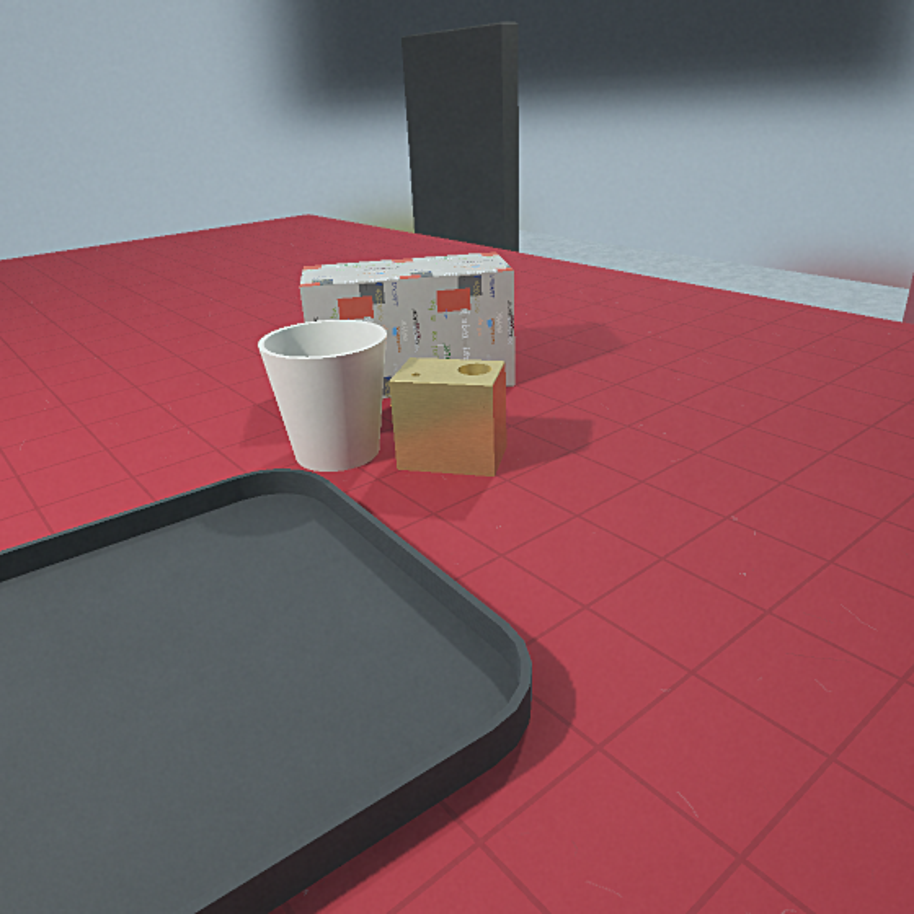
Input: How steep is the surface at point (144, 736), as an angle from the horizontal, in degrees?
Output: 0
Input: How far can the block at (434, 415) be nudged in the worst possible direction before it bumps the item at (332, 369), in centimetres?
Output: 1.0
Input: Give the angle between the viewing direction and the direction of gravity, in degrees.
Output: 63
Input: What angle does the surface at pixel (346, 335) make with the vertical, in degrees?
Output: 9
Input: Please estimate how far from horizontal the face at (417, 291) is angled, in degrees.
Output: 90
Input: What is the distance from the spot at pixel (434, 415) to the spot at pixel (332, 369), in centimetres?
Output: 6.6
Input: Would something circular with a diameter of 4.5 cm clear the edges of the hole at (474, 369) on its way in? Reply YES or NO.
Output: NO
